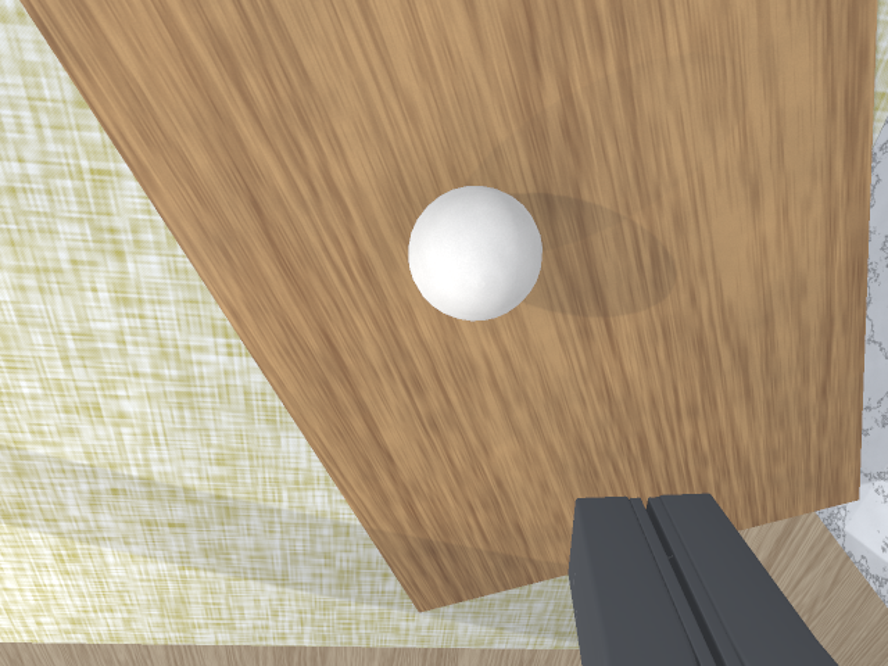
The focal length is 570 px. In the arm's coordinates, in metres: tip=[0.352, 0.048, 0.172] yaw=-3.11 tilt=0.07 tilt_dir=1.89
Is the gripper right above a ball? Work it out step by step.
Ball: at (475, 253)
Spot straight below the gripper: (483, 152)
Gap right in the picture: about -0.009 m
Gap up in the picture: about -0.029 m
Picture right, in the arm's axes = (cos(yaw), sin(yaw)) = (cos(-3.11), sin(-3.11)) = (-1.000, -0.032)
Picture up, in the arm's axes = (-sin(yaw), cos(yaw)) = (0.032, -1.000)
Move = gap right * picture right + gap up * picture up = -0.009 * (-1.000, -0.032) + (-0.029) * (0.032, -1.000) = (0.008, 0.029) m
Target = tip + move = (0.352, 0.048) + (0.008, 0.029) = (0.360, 0.077) m
Distance to move = sqrt(0.008^2 + 0.029^2) = 0.030 m
Lined up (within 0.02 m)? 0.030 >= 0.02, so no
